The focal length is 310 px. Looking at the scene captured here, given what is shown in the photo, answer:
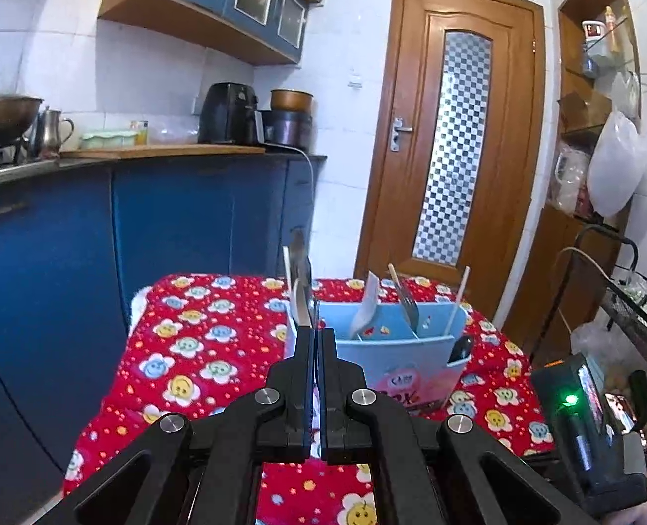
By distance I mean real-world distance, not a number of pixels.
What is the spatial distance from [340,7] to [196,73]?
91.5cm

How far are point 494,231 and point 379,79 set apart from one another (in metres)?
1.011

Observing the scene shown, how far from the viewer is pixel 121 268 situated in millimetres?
616

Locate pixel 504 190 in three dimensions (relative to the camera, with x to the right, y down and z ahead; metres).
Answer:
(0.939, -0.368, 1.359)

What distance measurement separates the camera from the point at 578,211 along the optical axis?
88.7 centimetres

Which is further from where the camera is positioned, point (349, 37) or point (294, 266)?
point (349, 37)

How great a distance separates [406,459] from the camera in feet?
0.180

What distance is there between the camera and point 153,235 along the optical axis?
695 millimetres

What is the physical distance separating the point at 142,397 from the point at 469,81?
1.742 meters

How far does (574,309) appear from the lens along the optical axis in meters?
0.700

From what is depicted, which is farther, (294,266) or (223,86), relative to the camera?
(223,86)

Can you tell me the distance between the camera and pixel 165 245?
0.747 meters

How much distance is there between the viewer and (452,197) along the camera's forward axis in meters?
1.480

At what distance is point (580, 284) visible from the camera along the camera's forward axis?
2.280 ft

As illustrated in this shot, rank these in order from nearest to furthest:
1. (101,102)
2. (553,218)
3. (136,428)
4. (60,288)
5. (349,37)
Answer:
(136,428), (60,288), (101,102), (553,218), (349,37)

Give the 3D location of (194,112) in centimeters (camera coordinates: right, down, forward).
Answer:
(-62.8, -73.0, 127.2)

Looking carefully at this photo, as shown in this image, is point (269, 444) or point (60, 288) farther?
point (60, 288)

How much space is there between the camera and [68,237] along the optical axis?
455 mm

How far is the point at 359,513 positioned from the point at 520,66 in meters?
1.829

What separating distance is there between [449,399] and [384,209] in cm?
136.4

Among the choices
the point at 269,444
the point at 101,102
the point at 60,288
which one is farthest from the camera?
the point at 101,102

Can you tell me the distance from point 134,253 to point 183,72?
0.993 m

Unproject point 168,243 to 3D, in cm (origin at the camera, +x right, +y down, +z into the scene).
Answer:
(-42.1, -4.9, 75.7)
